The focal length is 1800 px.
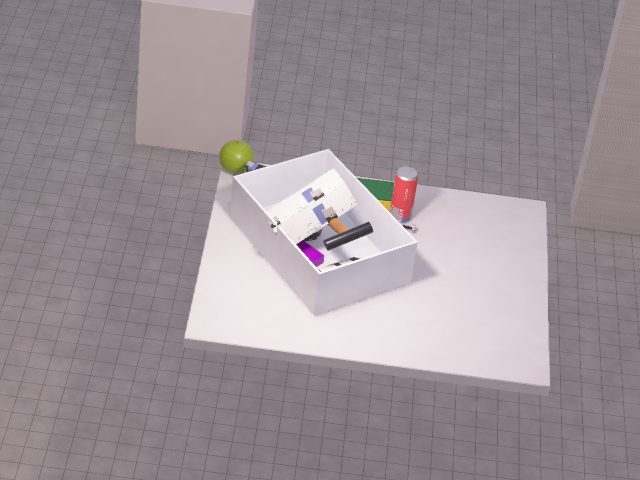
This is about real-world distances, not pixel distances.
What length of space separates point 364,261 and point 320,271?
4.18 inches

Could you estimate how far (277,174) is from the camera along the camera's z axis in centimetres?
420.4

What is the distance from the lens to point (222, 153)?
4.305 metres

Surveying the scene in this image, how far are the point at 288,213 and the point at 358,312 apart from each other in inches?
10.70

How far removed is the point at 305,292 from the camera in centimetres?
397.8

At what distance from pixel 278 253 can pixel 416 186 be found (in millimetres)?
391

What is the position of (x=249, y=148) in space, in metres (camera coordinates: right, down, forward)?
(-0.169, -0.219, 4.314)

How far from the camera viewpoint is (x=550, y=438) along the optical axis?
477.2 cm

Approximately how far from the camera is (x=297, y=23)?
6.222 meters

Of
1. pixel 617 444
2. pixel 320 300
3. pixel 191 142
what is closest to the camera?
pixel 320 300

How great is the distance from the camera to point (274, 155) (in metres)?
5.619

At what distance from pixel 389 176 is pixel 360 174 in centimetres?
9.1

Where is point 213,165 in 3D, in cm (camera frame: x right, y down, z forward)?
(-32.9, -23.0, 554.8)

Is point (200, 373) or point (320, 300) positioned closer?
point (320, 300)

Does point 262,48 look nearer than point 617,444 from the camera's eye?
No

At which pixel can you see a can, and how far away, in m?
(404,194), 4.198 m

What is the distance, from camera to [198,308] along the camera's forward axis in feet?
12.966

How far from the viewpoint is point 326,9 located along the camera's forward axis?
20.707ft
